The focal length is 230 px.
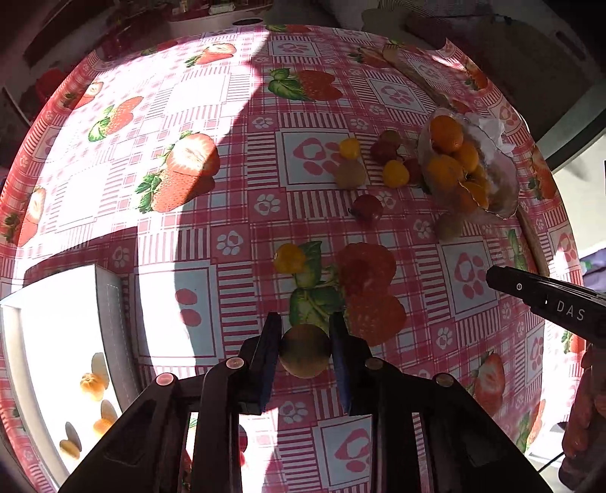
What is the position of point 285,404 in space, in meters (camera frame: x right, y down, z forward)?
(-0.013, 0.097, 0.134)

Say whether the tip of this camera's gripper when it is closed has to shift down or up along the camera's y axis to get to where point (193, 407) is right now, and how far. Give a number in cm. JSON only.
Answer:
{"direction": "down", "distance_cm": 1.7}

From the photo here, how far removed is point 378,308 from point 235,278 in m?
0.10

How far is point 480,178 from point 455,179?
66 mm

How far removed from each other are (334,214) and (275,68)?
0.743ft

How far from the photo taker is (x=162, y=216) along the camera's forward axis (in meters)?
0.16

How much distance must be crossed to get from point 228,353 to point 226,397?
8.5 centimetres

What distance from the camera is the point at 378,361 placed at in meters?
0.08

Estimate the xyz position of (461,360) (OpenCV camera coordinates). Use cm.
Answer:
(13.4, 8.8, 15.5)

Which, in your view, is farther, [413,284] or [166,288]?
[413,284]

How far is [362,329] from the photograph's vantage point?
15.4 cm

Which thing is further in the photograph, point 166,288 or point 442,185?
point 442,185

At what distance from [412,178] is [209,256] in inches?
7.04

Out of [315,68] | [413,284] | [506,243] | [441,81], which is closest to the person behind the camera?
[413,284]

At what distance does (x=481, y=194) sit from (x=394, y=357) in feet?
0.53

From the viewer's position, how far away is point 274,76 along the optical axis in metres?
0.22

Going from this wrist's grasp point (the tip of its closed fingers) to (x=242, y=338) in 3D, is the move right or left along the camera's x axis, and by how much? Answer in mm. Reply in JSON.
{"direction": "left", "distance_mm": 41}

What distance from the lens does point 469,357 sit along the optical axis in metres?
0.16

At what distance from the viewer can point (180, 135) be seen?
0.18m

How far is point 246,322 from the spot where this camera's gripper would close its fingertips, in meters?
0.04

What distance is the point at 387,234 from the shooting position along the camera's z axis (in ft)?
0.58

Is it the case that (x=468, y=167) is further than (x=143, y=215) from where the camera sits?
Yes

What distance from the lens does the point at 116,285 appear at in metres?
0.13

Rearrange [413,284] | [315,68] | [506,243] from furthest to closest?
[315,68]
[506,243]
[413,284]

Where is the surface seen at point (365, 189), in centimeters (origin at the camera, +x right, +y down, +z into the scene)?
(5.0, -5.8, 18.5)

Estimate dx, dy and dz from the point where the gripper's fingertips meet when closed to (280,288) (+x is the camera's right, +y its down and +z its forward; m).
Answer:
(-0.017, -0.015, 0.025)

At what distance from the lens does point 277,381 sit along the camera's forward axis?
0.454 feet
